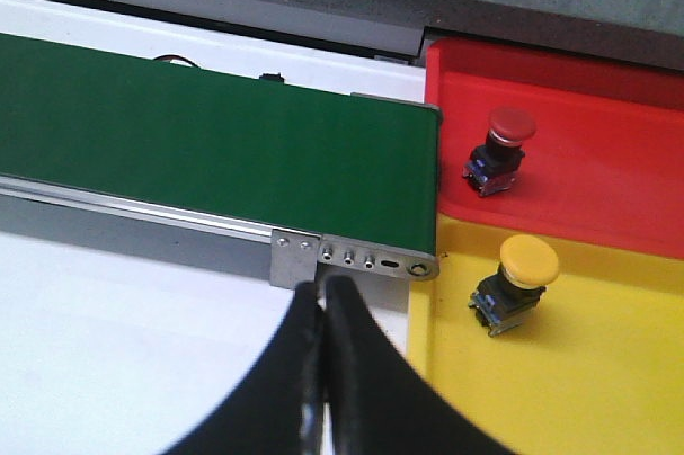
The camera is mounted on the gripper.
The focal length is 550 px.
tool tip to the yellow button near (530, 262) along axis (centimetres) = 22
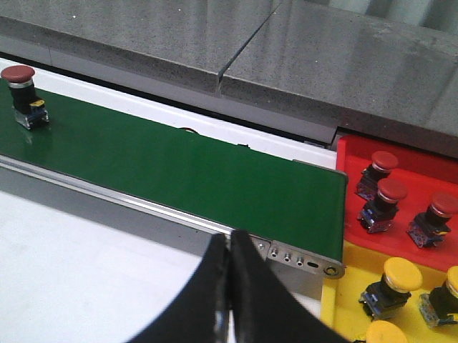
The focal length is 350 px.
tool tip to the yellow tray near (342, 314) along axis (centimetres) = 22
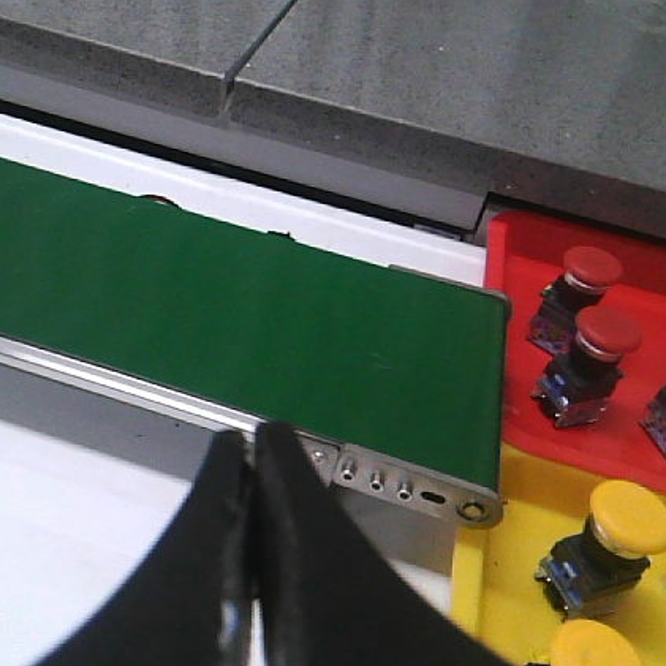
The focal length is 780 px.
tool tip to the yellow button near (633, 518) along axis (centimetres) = 20
